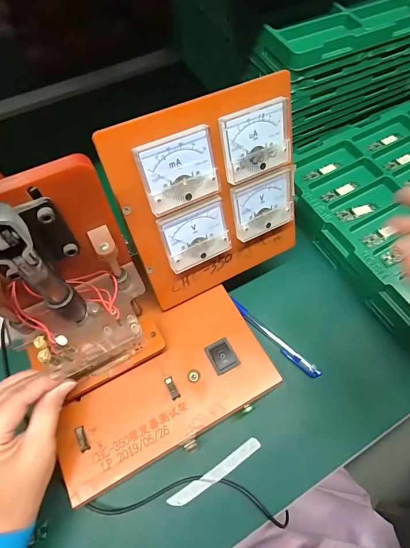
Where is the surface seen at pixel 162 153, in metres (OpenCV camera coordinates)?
(-0.034, -0.097, 0.260)

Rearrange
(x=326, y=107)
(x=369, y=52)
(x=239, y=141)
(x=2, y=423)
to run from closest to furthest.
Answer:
(x=2, y=423)
(x=239, y=141)
(x=369, y=52)
(x=326, y=107)

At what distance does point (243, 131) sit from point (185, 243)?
0.368ft

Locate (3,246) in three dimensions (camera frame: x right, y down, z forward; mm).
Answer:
(-106, -14, 170)

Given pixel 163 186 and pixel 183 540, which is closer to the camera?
pixel 163 186

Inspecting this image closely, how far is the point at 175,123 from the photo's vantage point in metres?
0.26

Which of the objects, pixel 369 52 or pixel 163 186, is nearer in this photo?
pixel 163 186

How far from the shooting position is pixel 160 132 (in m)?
0.26

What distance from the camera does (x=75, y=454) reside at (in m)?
0.29

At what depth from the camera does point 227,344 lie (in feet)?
1.10

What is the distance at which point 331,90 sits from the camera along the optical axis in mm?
474

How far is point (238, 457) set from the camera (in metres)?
0.34

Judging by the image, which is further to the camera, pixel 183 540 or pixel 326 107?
pixel 326 107

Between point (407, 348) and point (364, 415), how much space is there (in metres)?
0.12

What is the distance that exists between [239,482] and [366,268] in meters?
0.28

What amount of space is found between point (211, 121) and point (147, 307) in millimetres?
202

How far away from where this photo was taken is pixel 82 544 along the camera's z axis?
303 millimetres

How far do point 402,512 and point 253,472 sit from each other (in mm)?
798

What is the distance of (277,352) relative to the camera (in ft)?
1.27

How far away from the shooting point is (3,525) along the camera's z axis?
237 mm

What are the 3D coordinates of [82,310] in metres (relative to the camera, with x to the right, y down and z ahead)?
(-0.101, 0.030, 0.264)

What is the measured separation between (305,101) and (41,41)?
558 millimetres

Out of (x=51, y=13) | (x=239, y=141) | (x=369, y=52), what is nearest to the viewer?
(x=239, y=141)
